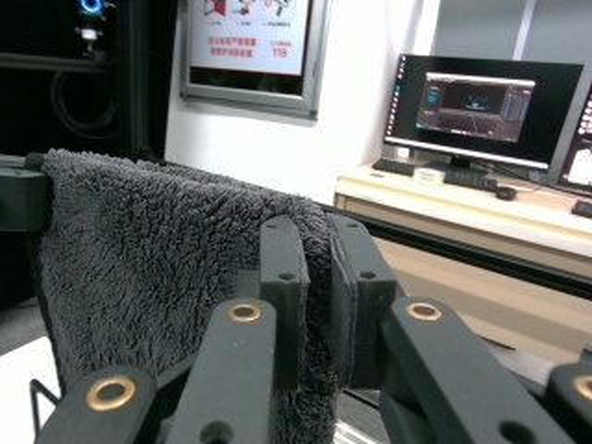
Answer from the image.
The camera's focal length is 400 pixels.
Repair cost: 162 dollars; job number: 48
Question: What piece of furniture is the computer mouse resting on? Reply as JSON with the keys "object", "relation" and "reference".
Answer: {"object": "computer mouse", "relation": "on", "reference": "desk"}

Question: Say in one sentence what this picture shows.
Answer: A dark gripper holds a fluffy grey cloth in a room with a computer desk behind it.

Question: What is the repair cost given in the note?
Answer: The repair cost is 162 dollars.

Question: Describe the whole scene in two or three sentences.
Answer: In the foreground, dark gripper fingers with brass-coloured rings pinch a fuzzy grey cloth that hangs down. Behind it, a light-coloured desk holds a switched-on monitor, a keyboard and a mouse. A framed sign with red writing is on the white wall, and the left side of the view is mostly dark.

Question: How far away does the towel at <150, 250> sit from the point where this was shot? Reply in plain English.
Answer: The towel at <150, 250> has a depth from the camera of 0.14 m.

